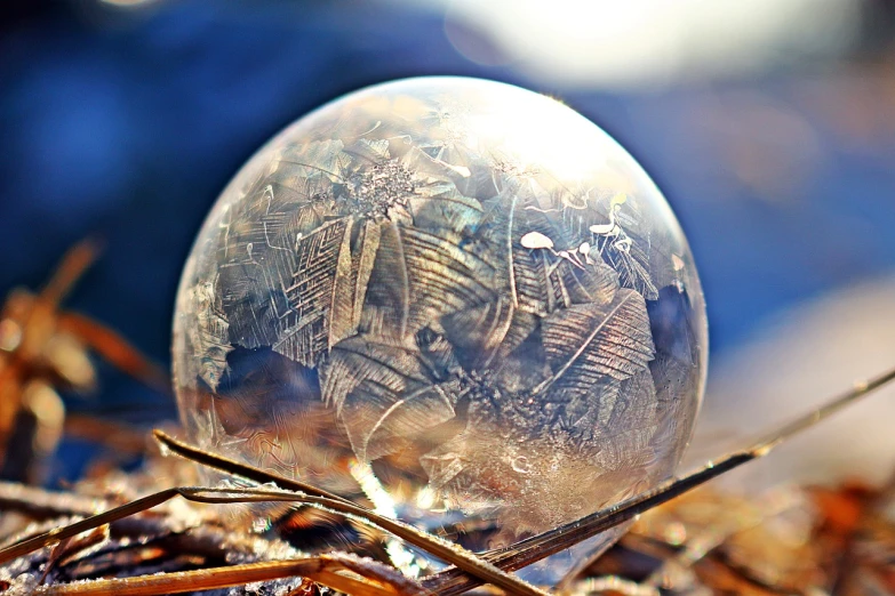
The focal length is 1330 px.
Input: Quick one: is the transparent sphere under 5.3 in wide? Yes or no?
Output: yes
